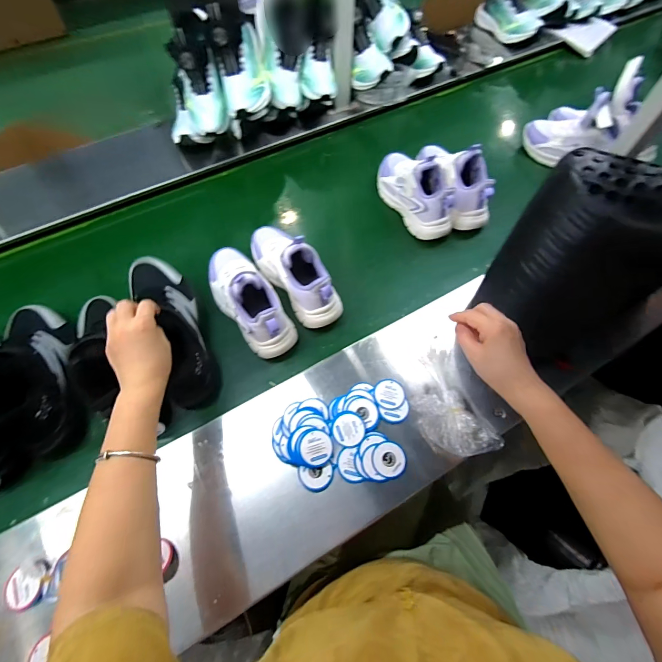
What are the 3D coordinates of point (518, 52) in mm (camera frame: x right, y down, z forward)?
(552, -822, 987)

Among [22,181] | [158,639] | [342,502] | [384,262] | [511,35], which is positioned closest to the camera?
[158,639]

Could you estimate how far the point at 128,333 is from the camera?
389 millimetres

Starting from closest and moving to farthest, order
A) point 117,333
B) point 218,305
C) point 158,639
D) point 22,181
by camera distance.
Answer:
1. point 158,639
2. point 117,333
3. point 218,305
4. point 22,181

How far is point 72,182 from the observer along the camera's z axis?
6.139 ft

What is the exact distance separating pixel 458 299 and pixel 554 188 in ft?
0.742

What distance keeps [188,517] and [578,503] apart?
52.8 cm

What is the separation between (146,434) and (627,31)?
1861mm

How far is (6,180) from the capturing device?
1.628 metres

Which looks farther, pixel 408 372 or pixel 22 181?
pixel 22 181

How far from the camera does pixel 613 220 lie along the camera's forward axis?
355mm

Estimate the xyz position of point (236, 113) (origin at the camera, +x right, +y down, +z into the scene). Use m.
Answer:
(-0.197, -0.454, 0.698)

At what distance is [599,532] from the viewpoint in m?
0.335

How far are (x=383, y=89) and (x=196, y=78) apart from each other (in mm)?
446

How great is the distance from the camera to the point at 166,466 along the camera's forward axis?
53.0 cm

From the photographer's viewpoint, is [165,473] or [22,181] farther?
[22,181]

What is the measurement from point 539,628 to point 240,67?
1363 millimetres

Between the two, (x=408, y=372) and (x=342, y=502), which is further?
(x=408, y=372)

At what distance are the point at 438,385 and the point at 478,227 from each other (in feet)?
1.273

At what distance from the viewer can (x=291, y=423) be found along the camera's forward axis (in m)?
0.479

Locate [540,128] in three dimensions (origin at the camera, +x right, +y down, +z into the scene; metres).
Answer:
(0.493, -0.476, 0.787)

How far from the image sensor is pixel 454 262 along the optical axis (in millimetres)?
686

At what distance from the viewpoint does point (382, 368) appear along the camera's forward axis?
54.0cm
